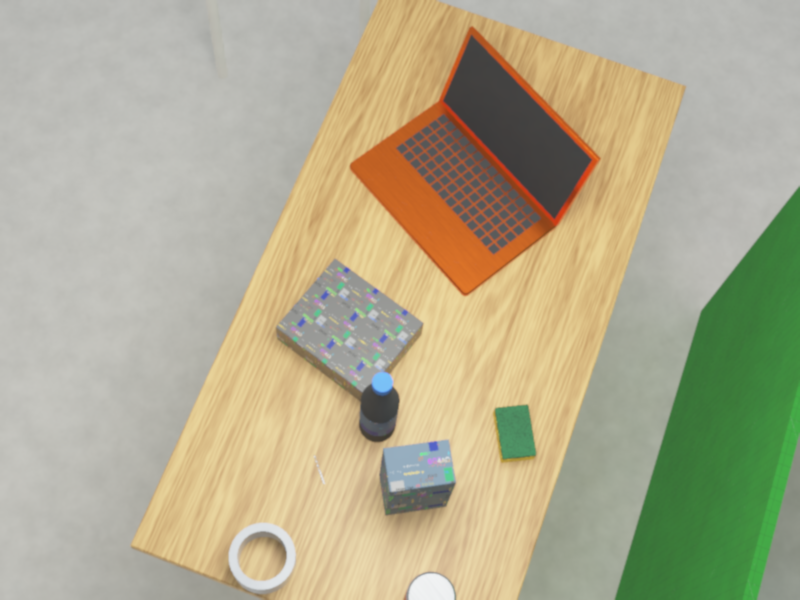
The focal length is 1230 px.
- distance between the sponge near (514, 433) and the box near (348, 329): 0.3m.
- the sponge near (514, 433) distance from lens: 2.0m.
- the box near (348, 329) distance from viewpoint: 2.0m.
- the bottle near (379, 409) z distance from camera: 1.8m.
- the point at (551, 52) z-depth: 2.3m.
